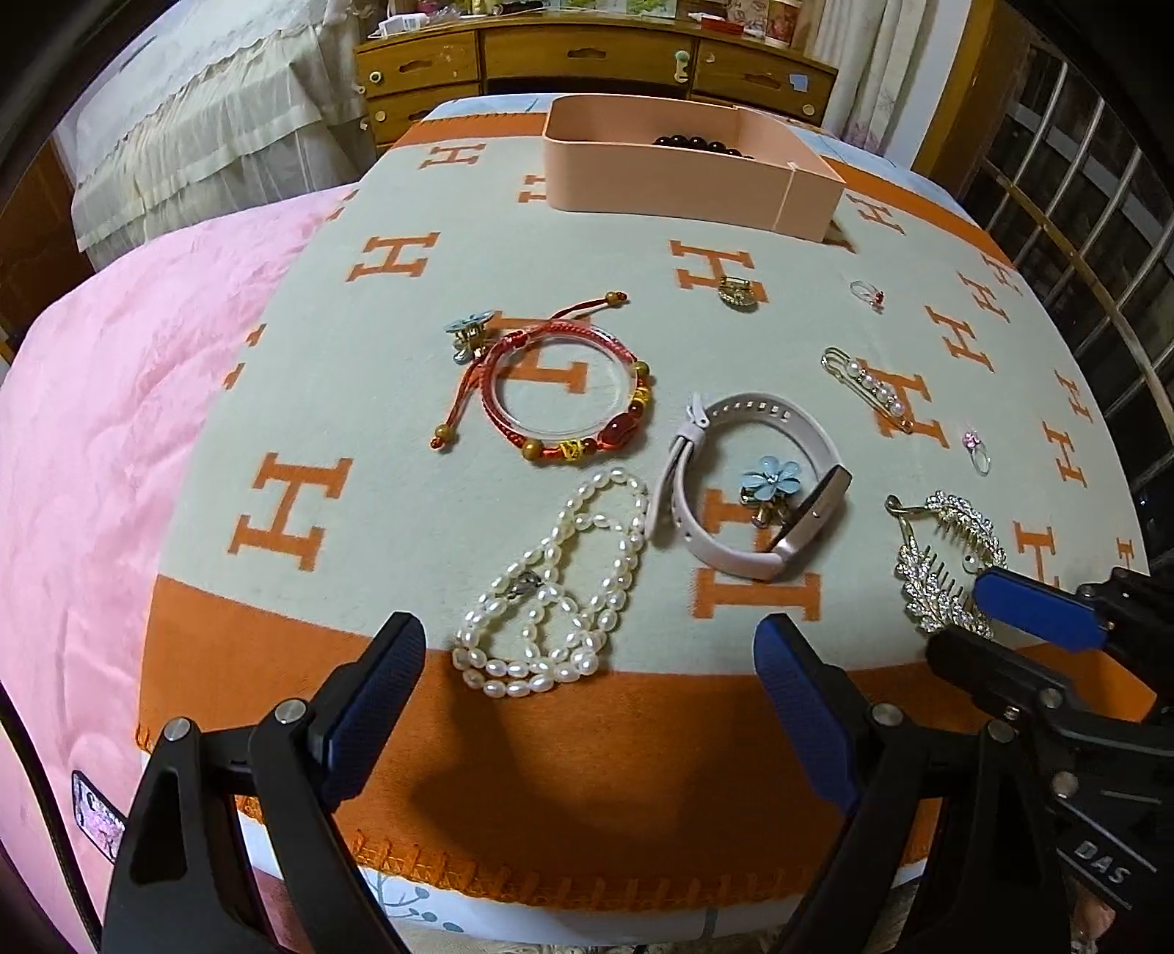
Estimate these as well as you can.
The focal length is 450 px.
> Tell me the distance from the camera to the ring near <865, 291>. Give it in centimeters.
About 21 cm
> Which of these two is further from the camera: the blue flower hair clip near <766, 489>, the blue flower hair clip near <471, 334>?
The blue flower hair clip near <471, 334>
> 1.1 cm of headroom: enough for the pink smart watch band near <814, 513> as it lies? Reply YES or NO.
NO
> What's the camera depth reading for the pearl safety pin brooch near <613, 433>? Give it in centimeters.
About 15 cm
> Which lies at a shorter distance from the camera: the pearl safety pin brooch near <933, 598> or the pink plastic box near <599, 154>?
The pearl safety pin brooch
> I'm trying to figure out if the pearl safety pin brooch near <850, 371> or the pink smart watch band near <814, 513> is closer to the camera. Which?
The pink smart watch band
